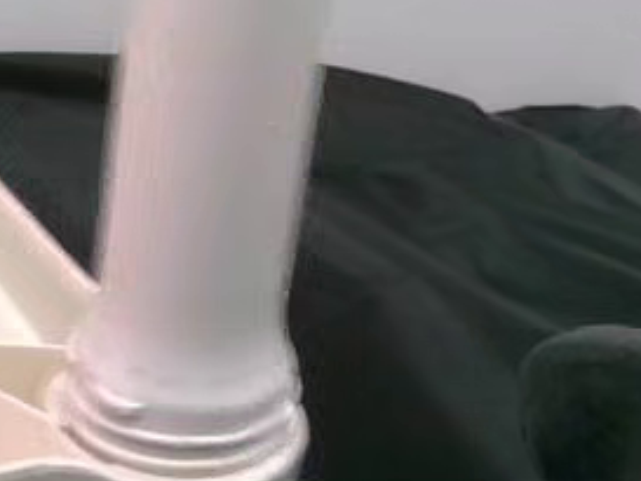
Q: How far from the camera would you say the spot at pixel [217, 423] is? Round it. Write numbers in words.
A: seventeen centimetres
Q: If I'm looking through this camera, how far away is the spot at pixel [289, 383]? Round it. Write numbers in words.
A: nineteen centimetres
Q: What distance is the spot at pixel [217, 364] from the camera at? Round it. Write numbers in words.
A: eighteen centimetres
